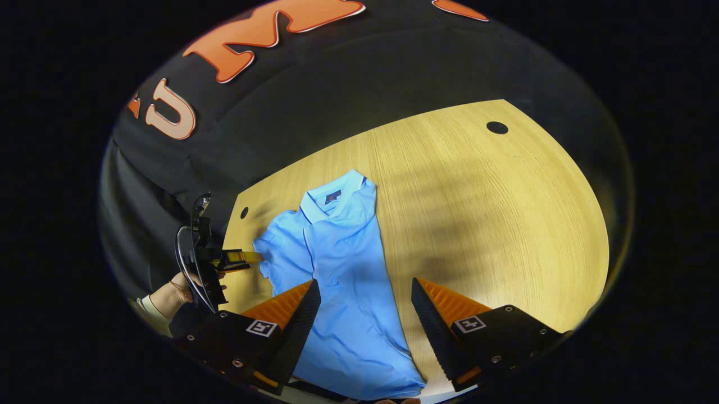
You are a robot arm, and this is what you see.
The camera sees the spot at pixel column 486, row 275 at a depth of 19.1 centimeters.
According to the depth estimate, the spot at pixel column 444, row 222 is 26.5 centimeters from the camera.
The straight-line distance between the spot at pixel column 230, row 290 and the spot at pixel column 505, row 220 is 74.9 centimeters.
